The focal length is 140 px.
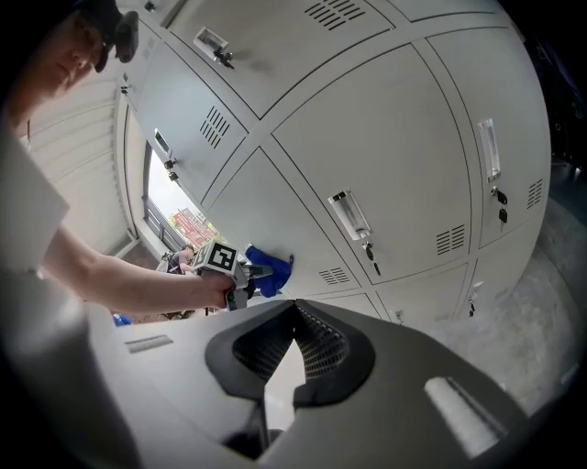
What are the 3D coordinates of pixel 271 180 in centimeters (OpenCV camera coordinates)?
(-4.6, -10.0, 24.9)

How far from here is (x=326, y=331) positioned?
0.070 metres

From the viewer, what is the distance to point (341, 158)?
0.191 metres

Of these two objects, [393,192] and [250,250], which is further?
[250,250]

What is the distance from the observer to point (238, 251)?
11.87 inches

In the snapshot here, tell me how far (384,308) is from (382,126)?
1.628 ft

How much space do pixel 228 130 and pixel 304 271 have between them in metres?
0.379

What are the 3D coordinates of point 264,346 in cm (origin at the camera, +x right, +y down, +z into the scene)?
(-1.9, 6.9, 7.0)

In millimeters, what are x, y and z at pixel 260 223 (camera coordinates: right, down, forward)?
(-82, -24, 323)

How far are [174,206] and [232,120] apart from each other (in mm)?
2618

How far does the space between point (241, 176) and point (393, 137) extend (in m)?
0.271

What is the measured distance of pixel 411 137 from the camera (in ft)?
0.442

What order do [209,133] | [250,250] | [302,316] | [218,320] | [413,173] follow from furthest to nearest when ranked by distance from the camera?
1. [250,250]
2. [209,133]
3. [413,173]
4. [302,316]
5. [218,320]

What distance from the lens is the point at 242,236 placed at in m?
0.376

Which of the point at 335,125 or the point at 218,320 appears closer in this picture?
the point at 218,320

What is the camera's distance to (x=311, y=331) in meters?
0.082

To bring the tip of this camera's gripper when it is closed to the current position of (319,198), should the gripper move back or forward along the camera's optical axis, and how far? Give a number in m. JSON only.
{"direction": "forward", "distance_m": 0.135}

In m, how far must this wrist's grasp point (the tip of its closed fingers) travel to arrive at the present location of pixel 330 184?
0.189

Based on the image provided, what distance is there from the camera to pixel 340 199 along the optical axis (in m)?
0.230

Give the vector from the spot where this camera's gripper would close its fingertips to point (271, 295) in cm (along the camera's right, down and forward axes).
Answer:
(-6.2, 12.6, 27.4)

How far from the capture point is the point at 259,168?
24.0 cm

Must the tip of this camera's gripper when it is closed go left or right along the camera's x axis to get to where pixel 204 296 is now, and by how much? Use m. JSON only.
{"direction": "left", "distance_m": 0.172}

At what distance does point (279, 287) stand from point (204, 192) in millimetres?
334

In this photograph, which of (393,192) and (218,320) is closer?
(218,320)

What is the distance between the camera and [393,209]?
209 millimetres

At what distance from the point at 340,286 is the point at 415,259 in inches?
8.18

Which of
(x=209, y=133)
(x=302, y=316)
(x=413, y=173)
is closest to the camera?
(x=302, y=316)
